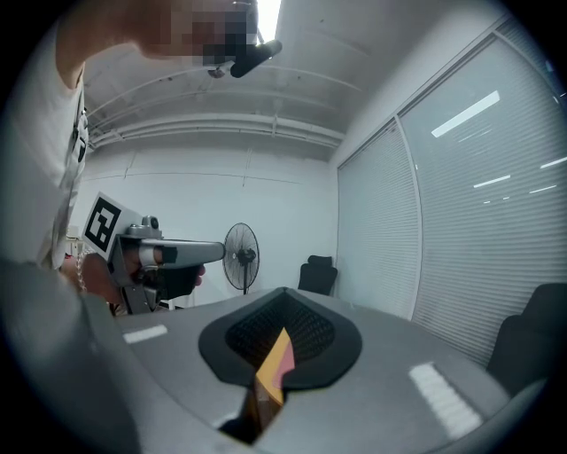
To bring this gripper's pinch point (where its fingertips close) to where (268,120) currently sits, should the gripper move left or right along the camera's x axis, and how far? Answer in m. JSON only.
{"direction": "left", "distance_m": 0.196}

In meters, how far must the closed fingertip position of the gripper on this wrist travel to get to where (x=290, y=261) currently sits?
1.859

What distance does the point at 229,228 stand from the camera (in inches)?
73.01

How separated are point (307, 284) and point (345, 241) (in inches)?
29.74

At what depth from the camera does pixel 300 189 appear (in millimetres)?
2034

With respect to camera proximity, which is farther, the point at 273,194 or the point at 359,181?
the point at 273,194

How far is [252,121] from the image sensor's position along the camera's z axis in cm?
158.6

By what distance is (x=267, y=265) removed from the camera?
6.089ft

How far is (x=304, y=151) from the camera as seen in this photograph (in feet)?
6.979

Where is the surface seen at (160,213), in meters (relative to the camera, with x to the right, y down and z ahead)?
(-2.028, -0.170, 1.731)

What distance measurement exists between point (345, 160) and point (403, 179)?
95.9cm

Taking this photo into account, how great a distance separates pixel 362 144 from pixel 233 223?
1938 mm

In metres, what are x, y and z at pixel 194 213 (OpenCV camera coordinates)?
(-1.369, -0.158, 1.811)

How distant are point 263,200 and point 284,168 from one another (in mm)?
630

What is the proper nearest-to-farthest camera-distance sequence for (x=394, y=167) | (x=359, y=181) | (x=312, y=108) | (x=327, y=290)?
(x=394, y=167)
(x=359, y=181)
(x=327, y=290)
(x=312, y=108)

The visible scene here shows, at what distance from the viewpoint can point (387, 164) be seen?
3.106 ft

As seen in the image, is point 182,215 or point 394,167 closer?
point 394,167

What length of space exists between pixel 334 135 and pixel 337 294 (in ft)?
7.112

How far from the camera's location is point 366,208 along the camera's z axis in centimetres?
123.1

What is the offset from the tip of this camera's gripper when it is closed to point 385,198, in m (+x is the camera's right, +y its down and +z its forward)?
(0.882, -0.272, 0.875)

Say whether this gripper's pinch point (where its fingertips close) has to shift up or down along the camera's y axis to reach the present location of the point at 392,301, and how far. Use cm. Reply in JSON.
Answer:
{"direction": "down", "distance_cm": 53.4}

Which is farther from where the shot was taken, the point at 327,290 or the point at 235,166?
the point at 235,166

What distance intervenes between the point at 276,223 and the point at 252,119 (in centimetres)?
149.6

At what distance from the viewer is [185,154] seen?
74.09 inches

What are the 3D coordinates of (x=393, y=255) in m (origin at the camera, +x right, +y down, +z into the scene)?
(0.846, 0.249, 0.850)

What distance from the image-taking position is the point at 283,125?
154.0cm

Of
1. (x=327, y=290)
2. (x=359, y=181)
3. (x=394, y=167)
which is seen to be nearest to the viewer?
(x=394, y=167)
